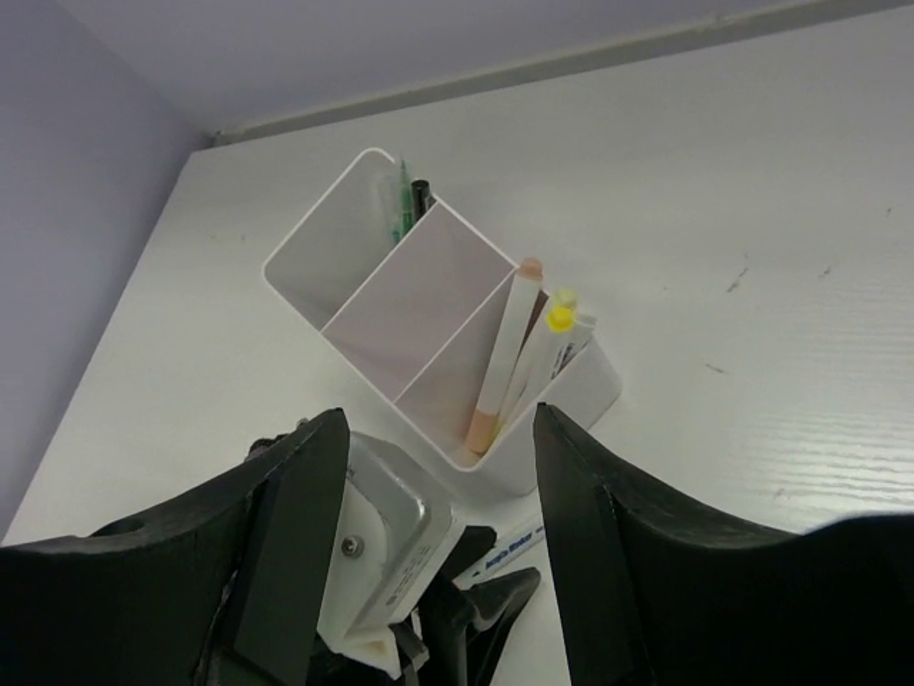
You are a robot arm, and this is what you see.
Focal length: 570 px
side-to-side offset of the white plastic box at x=410, y=313 from fingertips
=> left by 2.2 centimeters
How far should I advance the hand so its fingertips are level with the white plastic box at x=410, y=313?
=> 14.2 centimeters
